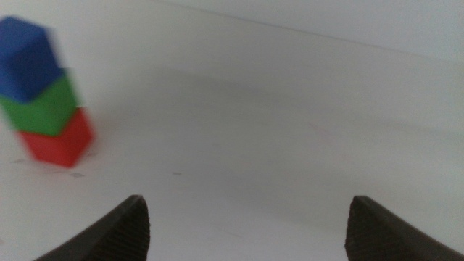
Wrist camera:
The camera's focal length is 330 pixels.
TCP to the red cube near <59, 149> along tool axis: 22.2 centimetres
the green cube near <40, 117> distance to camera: 32.5 centimetres
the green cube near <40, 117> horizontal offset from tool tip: left by 19.4 centimetres
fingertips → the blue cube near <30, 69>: 27.1 centimetres
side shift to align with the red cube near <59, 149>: left by 19.2 centimetres
